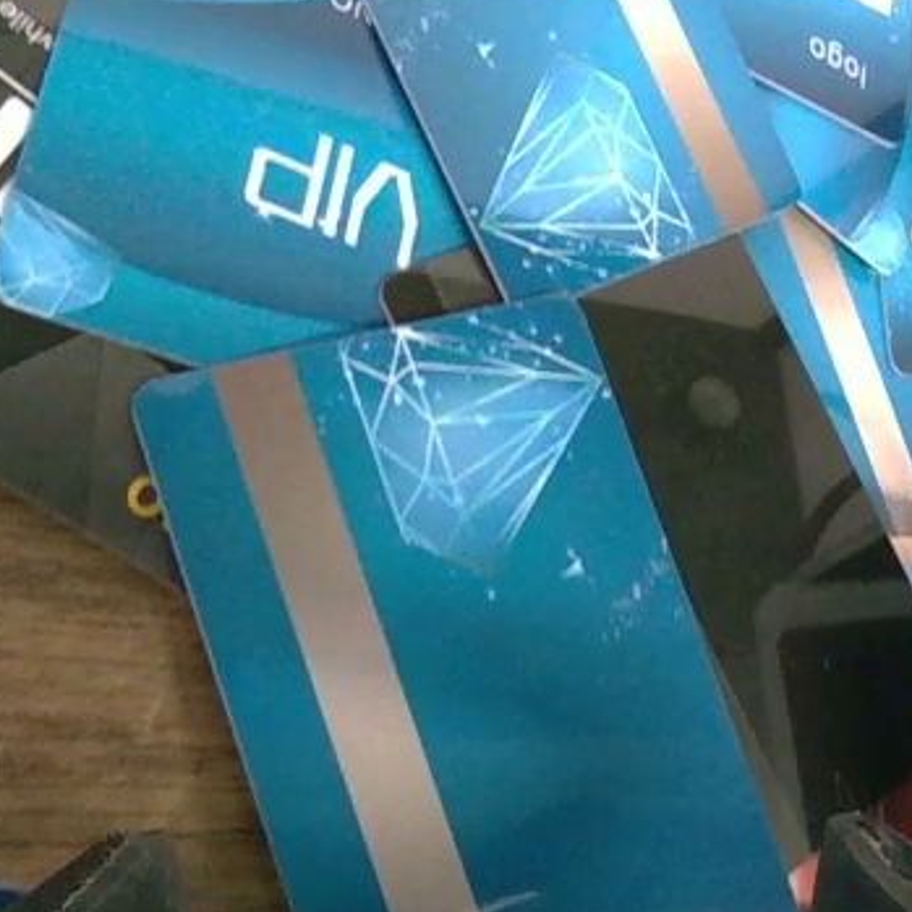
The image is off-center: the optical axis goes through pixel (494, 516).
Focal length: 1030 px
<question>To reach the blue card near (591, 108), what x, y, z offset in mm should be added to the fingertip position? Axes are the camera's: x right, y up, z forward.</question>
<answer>[12, 88, 40]</answer>
